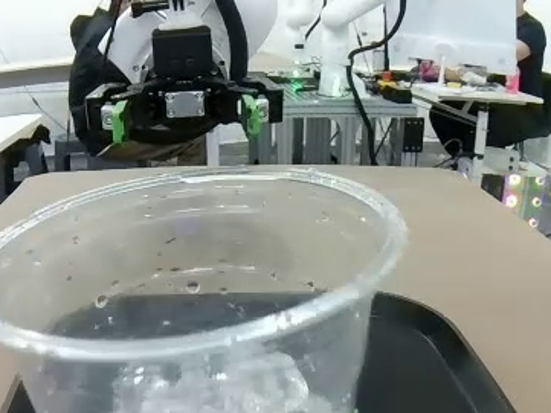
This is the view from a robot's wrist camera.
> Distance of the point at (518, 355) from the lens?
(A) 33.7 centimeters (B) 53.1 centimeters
(A)
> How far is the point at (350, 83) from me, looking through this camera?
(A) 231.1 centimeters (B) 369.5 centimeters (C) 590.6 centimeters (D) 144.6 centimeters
(A)
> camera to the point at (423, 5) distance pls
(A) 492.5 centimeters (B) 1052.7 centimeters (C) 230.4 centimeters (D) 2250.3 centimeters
(C)
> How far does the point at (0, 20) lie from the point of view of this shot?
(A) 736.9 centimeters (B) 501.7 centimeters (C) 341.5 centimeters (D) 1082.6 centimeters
(C)
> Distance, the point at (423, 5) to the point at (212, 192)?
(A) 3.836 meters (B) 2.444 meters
(B)
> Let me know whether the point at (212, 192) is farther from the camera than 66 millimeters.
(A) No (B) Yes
(B)
